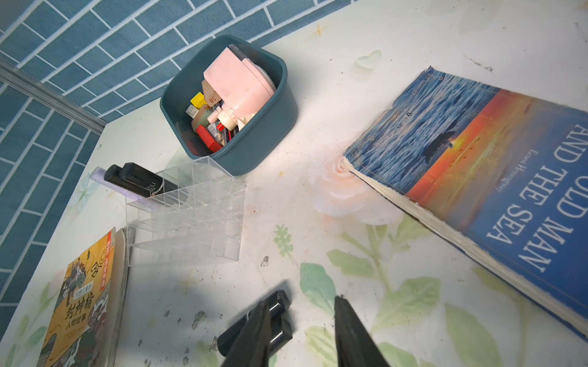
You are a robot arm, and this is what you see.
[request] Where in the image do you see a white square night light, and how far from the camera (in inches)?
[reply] No white square night light in view, so I can't say.
